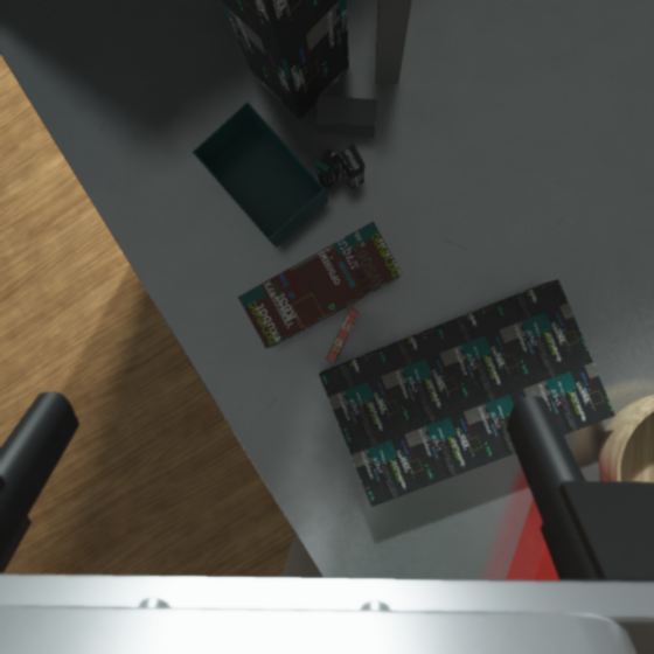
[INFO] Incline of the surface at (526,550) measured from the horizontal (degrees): 90
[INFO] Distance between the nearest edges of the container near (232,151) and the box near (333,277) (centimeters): 3.5
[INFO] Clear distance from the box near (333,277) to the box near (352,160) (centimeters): 4.9
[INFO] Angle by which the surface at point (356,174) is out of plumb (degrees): 1
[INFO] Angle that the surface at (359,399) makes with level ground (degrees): 0
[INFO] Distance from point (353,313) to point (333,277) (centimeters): 4.1
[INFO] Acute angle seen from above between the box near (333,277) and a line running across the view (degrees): 29
